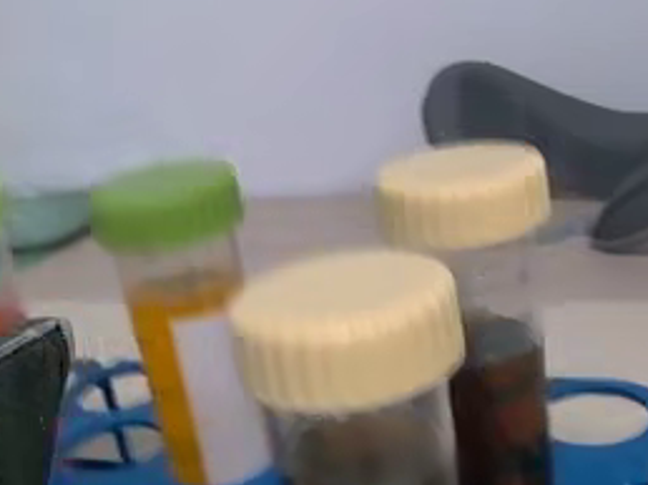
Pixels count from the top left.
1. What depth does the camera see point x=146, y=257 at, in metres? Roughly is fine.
about 0.22 m
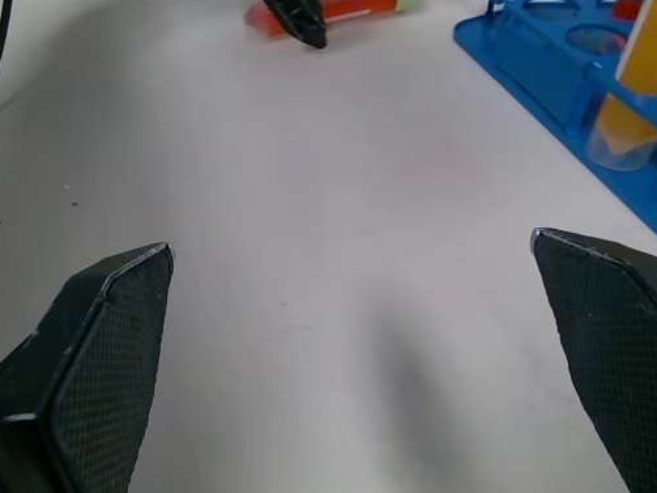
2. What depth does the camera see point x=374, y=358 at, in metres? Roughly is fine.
about 0.19 m
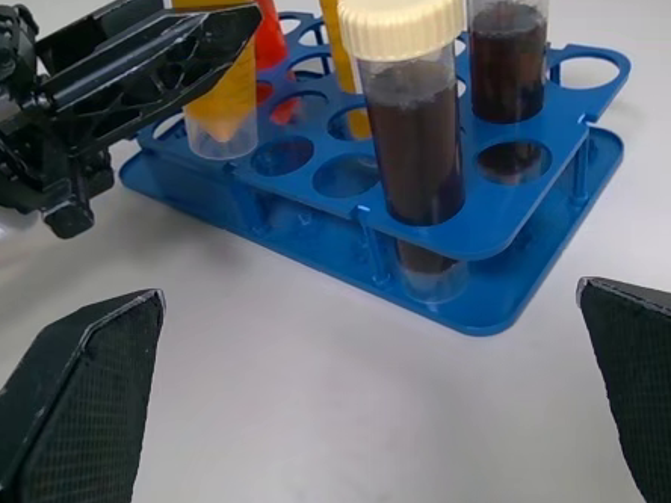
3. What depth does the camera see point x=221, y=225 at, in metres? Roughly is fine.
about 0.29 m
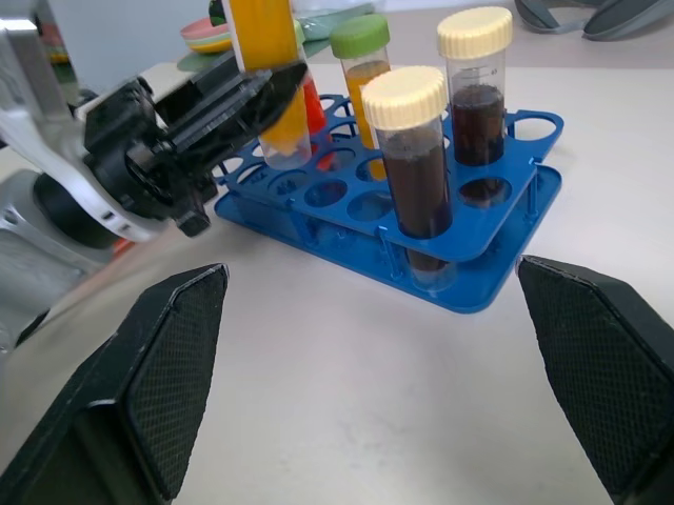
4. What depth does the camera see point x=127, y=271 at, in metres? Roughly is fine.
about 0.33 m
